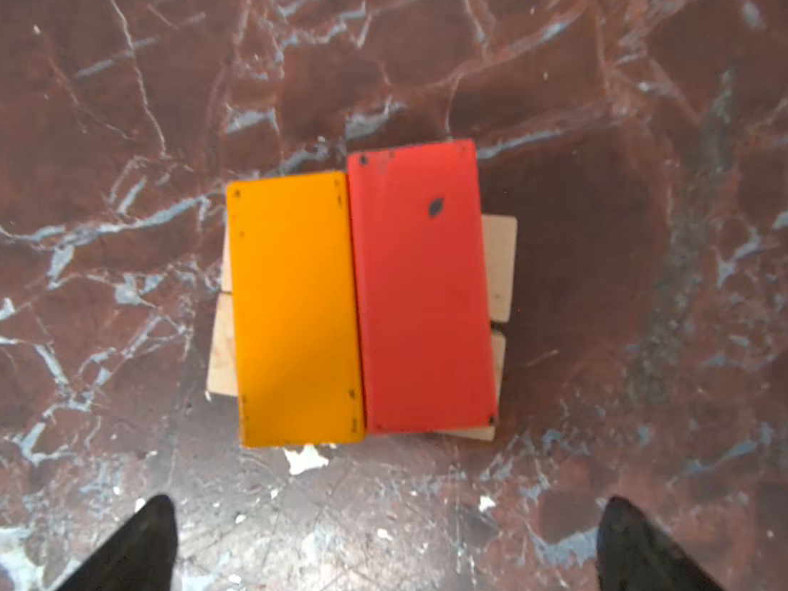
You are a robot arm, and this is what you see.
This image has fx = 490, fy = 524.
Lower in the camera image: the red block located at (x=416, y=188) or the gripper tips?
The gripper tips.
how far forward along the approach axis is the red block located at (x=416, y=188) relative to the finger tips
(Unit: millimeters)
42
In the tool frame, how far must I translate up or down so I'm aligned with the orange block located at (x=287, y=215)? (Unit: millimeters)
41 up
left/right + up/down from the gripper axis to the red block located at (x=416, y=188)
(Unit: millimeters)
9 right and 48 up
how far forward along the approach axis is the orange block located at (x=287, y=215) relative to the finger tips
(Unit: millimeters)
43
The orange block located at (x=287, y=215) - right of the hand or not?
No.
